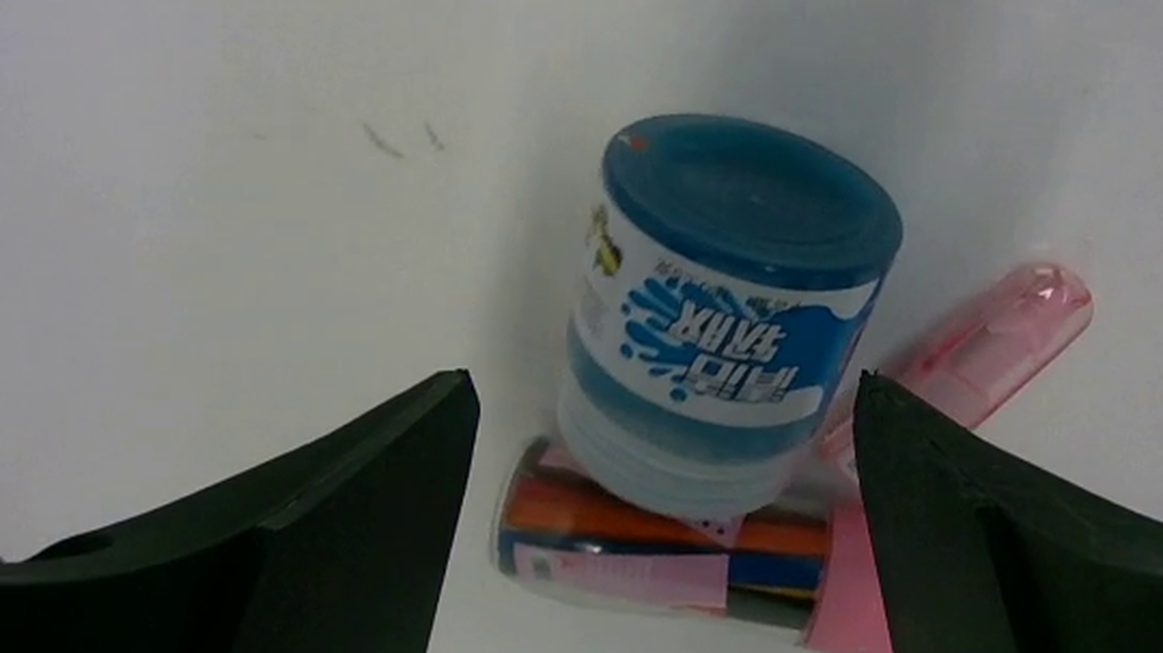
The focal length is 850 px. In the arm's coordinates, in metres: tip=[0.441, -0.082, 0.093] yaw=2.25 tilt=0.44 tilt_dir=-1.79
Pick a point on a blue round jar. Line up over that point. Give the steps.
Blue round jar: at (741, 246)
Where the gripper would land: (681, 347)
Error right in the picture ≈ 0.010 m
Error up in the picture ≈ 0.020 m
Picture right, in the arm's axes = (cos(yaw), sin(yaw)) = (cos(2.25), sin(2.25)) = (-0.628, 0.778)
Picture up, in the arm's axes = (-sin(yaw), cos(yaw)) = (-0.778, -0.628)
Move = error right × picture right + error up × picture up = 0.010 × (-0.628, 0.778) + 0.020 × (-0.778, -0.628) = (-0.022, -0.005) m
Goal = tip + move = (0.441, -0.082) + (-0.022, -0.005) = (0.419, -0.087) m
Distance to move = √((-0.022)² + (-0.005)²) = 0.023 m
Already lined up (within 0.02 m)? 0.023 ≥ 0.02, so no
